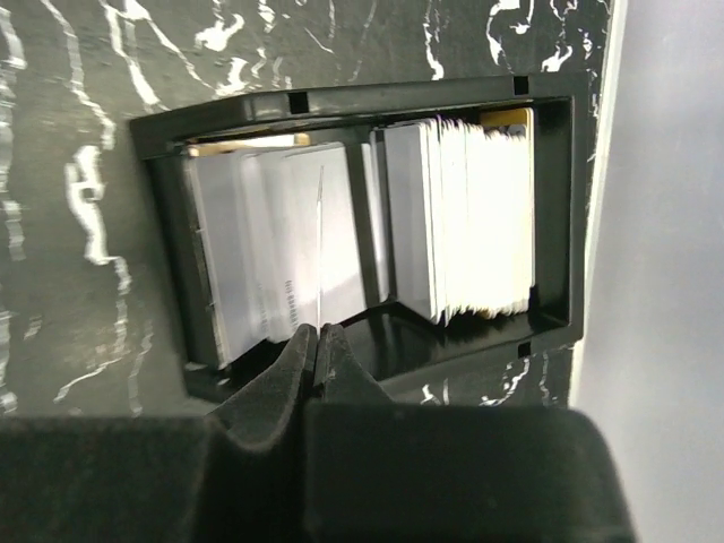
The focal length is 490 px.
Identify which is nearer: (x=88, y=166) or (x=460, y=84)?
(x=460, y=84)

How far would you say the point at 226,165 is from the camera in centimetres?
20.3

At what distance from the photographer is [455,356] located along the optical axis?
21.4 cm

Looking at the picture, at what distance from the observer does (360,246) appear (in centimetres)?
25.1

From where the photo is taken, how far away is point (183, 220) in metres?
0.19

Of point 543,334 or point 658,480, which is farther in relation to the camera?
point 658,480

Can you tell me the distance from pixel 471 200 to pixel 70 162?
17.5 cm

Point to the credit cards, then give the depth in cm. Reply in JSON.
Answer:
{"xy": [463, 216], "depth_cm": 22.1}

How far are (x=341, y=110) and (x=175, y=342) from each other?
0.14m

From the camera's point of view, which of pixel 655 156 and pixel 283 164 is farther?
pixel 655 156

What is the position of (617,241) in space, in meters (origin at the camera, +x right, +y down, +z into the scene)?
(0.180, -0.021, 0.351)

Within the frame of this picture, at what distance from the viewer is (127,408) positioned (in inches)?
9.31

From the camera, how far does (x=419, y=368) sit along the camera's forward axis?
21.0cm

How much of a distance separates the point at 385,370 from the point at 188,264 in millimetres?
93

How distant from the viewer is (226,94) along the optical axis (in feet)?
0.73

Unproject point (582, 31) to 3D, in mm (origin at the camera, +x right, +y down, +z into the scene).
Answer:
(128, -140, 290)

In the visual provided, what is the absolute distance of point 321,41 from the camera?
23.5cm

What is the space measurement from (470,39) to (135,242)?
0.660 ft
